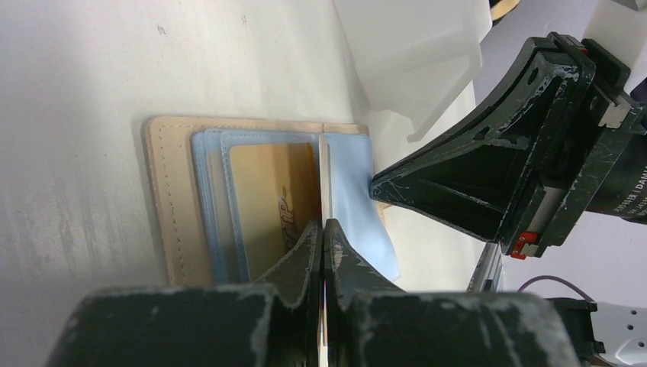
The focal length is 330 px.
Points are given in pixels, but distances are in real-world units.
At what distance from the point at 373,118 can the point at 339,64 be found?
5.2 centimetres

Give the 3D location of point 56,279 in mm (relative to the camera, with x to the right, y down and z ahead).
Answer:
(-67, 23, 80)

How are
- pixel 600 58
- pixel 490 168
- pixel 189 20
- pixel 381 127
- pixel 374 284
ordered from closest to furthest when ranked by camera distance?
pixel 374 284, pixel 189 20, pixel 600 58, pixel 490 168, pixel 381 127

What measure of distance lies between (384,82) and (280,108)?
94 mm

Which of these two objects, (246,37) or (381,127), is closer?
(246,37)

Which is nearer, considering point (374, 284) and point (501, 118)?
point (374, 284)

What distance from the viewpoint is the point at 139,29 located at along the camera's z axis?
10.3 centimetres

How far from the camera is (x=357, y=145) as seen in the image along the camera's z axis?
20.6 cm

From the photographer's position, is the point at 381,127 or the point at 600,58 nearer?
the point at 600,58

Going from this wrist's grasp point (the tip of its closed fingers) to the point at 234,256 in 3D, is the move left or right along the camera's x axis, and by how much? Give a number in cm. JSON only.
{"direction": "left", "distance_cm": 3.3}

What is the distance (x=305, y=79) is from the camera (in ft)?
0.58

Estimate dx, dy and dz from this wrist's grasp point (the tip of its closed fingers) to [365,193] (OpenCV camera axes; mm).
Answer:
(25, -13, 59)

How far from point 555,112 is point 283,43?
12.9 cm

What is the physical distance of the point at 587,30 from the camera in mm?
162

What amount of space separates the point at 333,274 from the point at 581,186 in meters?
0.13

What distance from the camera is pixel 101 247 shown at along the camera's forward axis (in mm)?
89

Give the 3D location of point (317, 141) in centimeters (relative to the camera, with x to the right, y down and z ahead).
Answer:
(-0.6, -2.3, 17.4)

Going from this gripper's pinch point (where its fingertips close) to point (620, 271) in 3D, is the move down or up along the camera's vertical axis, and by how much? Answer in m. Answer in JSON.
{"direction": "down", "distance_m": 0.152}

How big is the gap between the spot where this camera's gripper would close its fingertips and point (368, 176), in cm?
7.5

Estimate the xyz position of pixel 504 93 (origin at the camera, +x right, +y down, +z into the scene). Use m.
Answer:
(0.090, -0.046, 0.167)

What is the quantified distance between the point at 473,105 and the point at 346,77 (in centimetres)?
50.2

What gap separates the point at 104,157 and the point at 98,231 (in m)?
0.02

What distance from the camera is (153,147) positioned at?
4.06 inches

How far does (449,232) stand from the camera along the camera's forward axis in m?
0.40

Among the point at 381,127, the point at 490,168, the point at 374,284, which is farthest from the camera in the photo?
the point at 381,127

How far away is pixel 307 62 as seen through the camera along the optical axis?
0.591ft

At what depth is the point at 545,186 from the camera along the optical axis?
0.15 meters
